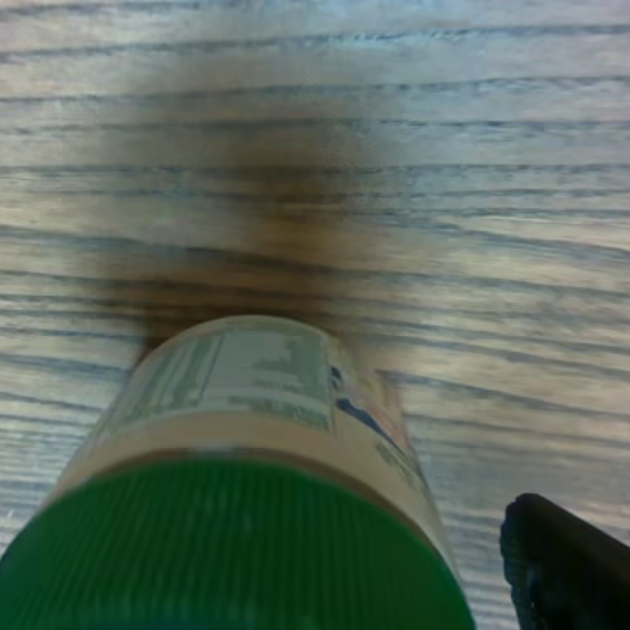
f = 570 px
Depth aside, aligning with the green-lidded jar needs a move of 0.2 cm to the left and 2.7 cm up.
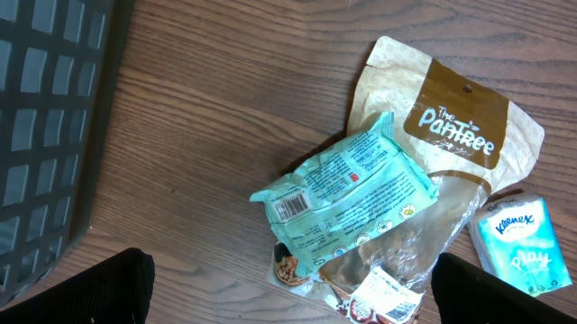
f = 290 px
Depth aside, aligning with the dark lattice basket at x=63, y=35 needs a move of 14.3 cm to the left and 6.4 cm up.
